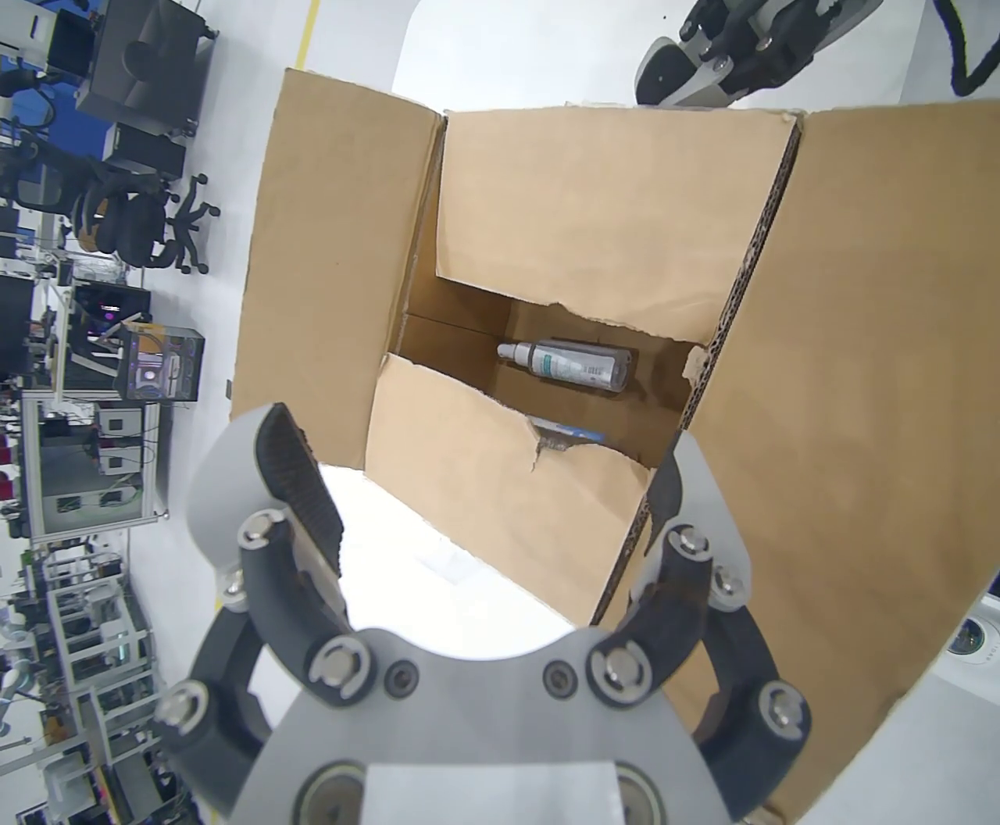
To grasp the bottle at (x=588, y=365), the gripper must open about 3.8 cm.
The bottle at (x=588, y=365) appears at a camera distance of 35.1 cm.
